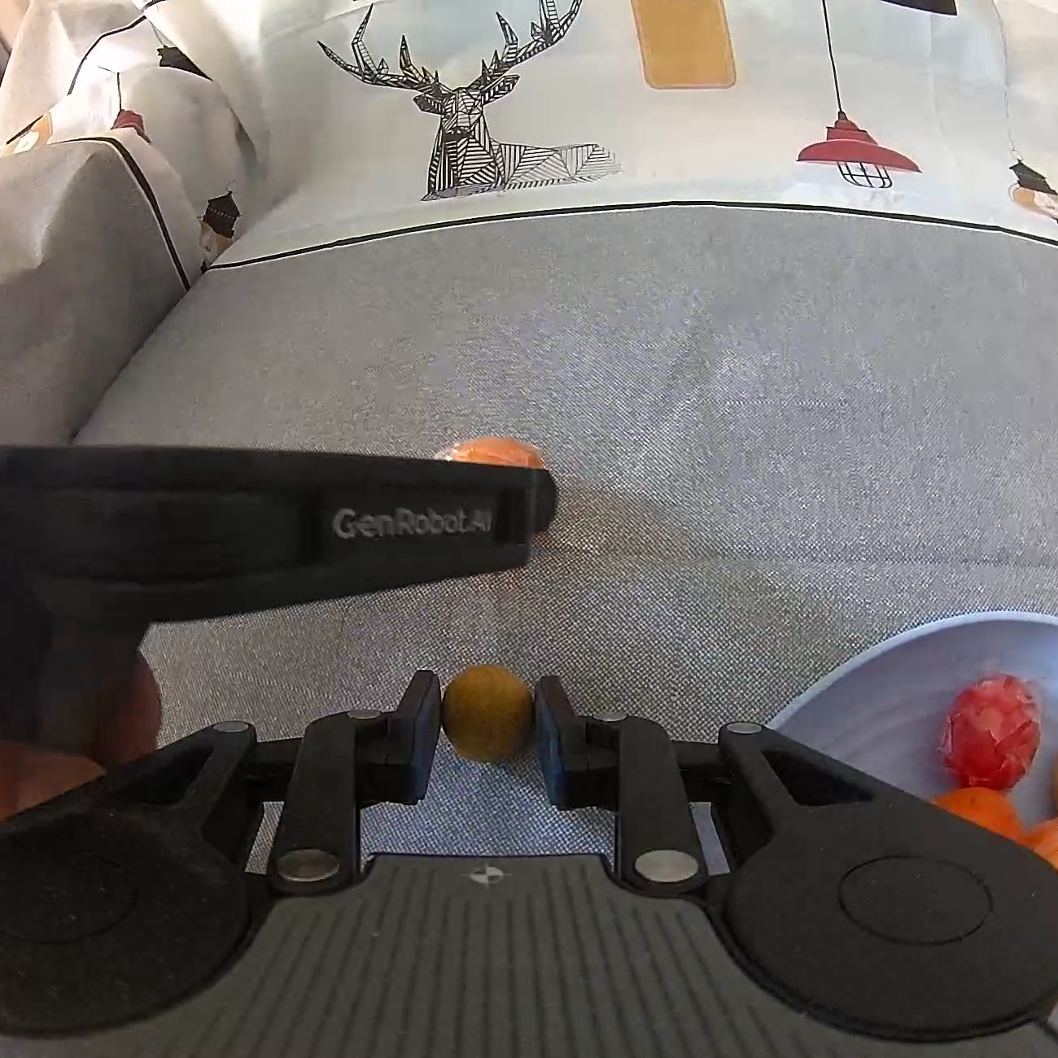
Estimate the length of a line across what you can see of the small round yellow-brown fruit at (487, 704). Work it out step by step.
Actual size ≈ 2.3 cm
Endpoints: (487, 665), (487, 761)
Size in pixels = 761 − 665 = 96 px
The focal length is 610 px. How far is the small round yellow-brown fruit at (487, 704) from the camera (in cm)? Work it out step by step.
Distance = focal length × actual size / size in pixels = 610 × 2.3 / 96 = 14.6 cm
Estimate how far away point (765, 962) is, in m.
0.04
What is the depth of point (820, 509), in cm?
17.9
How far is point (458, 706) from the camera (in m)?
0.13
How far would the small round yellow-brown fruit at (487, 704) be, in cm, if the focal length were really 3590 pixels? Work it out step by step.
Distance = focal length × actual size / size in pixels = 3590 × 2.3 / 96 = 86.0 cm
